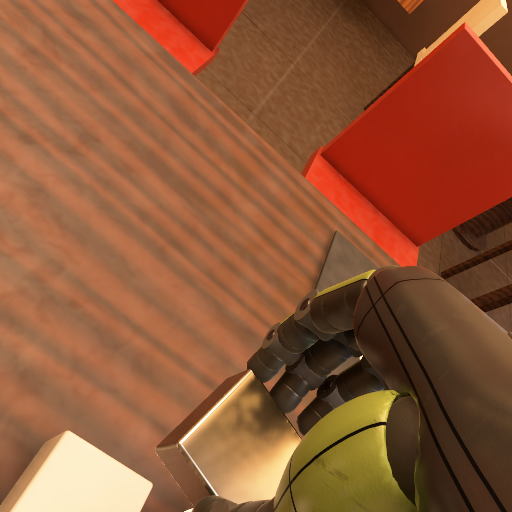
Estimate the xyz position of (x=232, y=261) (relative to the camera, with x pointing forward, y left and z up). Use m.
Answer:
(0.572, 0.031, -0.007)

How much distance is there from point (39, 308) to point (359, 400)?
1.256 feet

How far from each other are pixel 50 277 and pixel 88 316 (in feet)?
0.174

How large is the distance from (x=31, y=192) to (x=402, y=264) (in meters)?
1.143

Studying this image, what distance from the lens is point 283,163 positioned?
735 mm

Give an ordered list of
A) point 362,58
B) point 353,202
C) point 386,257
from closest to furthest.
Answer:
point 386,257
point 353,202
point 362,58

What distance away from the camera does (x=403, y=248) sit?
1401mm

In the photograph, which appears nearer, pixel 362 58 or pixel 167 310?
pixel 167 310

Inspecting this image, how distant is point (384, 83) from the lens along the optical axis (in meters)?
3.334

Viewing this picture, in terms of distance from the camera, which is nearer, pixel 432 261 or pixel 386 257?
pixel 386 257

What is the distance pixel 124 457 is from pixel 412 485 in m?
0.370

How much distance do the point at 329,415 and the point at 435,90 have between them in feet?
3.927

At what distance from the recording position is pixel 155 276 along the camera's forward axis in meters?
0.495

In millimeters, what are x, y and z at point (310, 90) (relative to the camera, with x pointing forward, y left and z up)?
(2591, -327, 993)

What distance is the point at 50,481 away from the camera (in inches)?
11.62

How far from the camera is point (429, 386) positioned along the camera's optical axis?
0.089 metres

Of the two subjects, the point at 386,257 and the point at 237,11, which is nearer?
the point at 386,257

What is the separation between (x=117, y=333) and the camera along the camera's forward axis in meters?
0.440

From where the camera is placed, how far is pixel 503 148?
1149 millimetres

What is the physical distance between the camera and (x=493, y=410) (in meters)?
0.075

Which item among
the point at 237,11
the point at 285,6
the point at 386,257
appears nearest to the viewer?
the point at 386,257

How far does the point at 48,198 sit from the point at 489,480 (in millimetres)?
479

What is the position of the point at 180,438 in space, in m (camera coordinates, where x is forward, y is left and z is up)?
(0.165, 0.029, -0.070)
